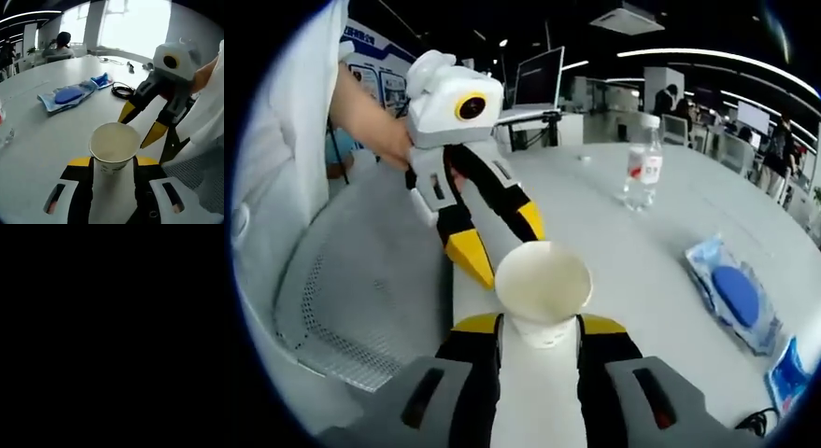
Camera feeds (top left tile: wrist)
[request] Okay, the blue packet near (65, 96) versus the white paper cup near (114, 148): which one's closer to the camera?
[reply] white paper cup
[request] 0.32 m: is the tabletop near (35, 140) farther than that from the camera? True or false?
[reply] false
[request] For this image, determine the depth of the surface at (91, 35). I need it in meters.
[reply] 2.213
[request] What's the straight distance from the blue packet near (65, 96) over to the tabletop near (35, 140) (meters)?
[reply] 0.189
